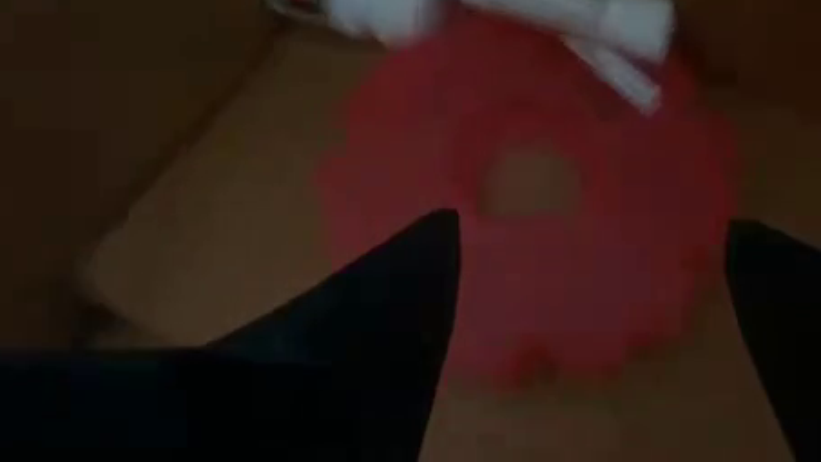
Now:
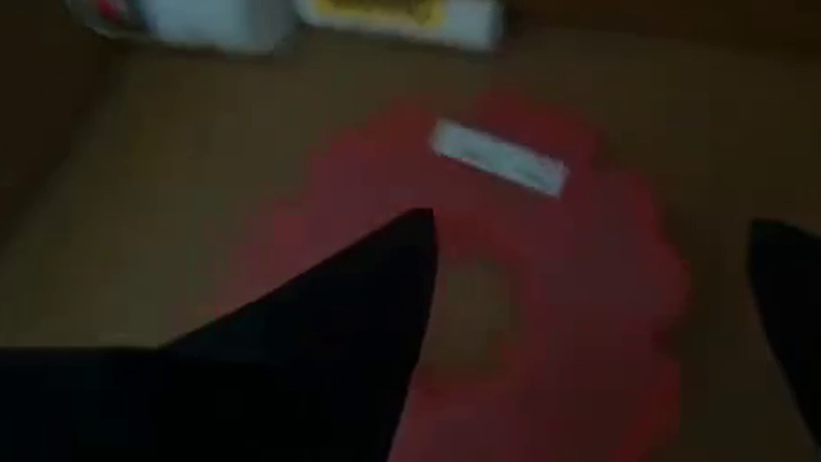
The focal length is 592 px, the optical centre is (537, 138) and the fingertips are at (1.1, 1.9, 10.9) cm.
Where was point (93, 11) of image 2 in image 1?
out of view
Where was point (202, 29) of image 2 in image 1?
[373, 26]
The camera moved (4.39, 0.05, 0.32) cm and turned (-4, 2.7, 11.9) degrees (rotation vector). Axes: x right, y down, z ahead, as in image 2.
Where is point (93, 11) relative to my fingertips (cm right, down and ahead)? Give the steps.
In image 1: out of view, so can't triangulate
Estimated depth ≈ 22.4 cm
Right of the camera ≈ -17.1 cm
Down from the camera ≈ -4.9 cm
From the fingertips = (right, down, depth) - fingertips = (-17.1, -4.9, 22.4) - (1.1, 1.9, 10.9) = (-18.2, -6.8, 11.5) cm
Would the fingertips close on that exact spot? no
